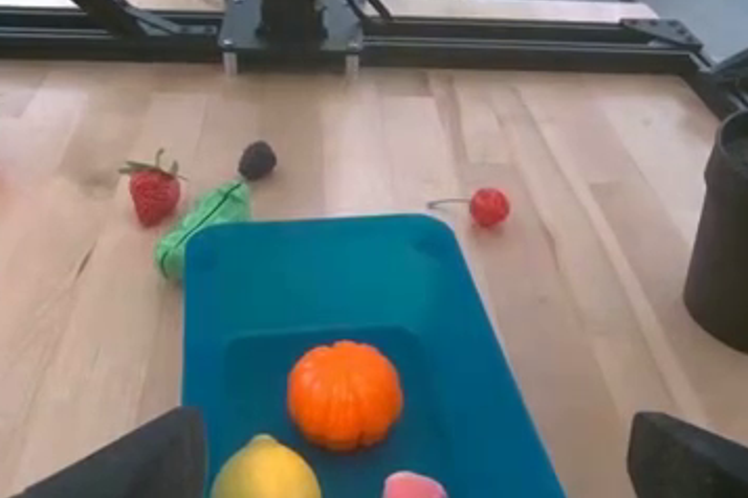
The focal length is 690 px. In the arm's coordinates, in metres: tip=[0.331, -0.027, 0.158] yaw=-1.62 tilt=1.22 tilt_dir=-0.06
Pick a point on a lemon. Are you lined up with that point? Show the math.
Lemon: pixel (262, 492)
Going straight down, the gripper lands: below the picture
Error right in the picture ≈ -0.038 m
Error up in the picture ≈ 0.085 m
Picture right, in the arm's axes = (cos(yaw), sin(yaw)) = (cos(-1.62), sin(-1.62)) = (-0.049, -0.999)
Picture up, in the arm's axes = (-sin(yaw), cos(yaw)) = (0.999, -0.049)
Move = error right · picture right + error up · picture up = -0.038 · (-0.049, -0.999) + 0.085 · (0.999, -0.049) = (0.087, 0.034) m
Goal = tip + move = (0.331, -0.027) + (0.087, 0.034) = (0.418, 0.007) m
Distance to move = √(0.087² + 0.034²) = 0.093 m
Lined up (within 0.02 m)? 0.093 ≥ 0.02, so no
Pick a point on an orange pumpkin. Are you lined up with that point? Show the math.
Orange pumpkin: pixel (346, 400)
Going straight down, the gripper lands: below the picture
Error right in the picture ≈ -0.008 m
Error up in the picture ≈ 0.139 m
Picture right, in the arm's axes = (cos(yaw), sin(yaw)) = (cos(-1.62), sin(-1.62)) = (-0.049, -0.999)
Picture up, in the arm's axes = (-sin(yaw), cos(yaw)) = (0.999, -0.049)
Move = error right · picture right + error up · picture up = -0.008 · (-0.049, -0.999) + 0.139 · (0.999, -0.049) = (0.139, 0.001) m
Goal = tip + move = (0.331, -0.027) + (0.139, 0.001) = (0.470, -0.026) m
Distance to move = √(0.139² + 0.001²) = 0.139 m
Lined up (within 0.02 m)? 0.139 ≥ 0.02, so no
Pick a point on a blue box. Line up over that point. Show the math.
Blue box: pixel (300, 285)
Going straight down, the gripper lands: below the picture
Error right in the picture ≈ -0.033 m
Error up in the picture ≈ 0.219 m
Picture right, in the arm's axes = (cos(yaw), sin(yaw)) = (cos(-1.62), sin(-1.62)) = (-0.049, -0.999)
Picture up, in the arm's axes = (-sin(yaw), cos(yaw)) = (0.999, -0.049)
Move = error right · picture right + error up · picture up = -0.033 · (-0.049, -0.999) + 0.219 · (0.999, -0.049) = (0.220, 0.022) m
Goal = tip + move = (0.331, -0.027) + (0.220, 0.022) = (0.551, -0.005) m
Distance to move = √(0.220² + 0.022²) = 0.221 m
Already lined up (within 0.02 m)? 0.221 ≥ 0.02, so no
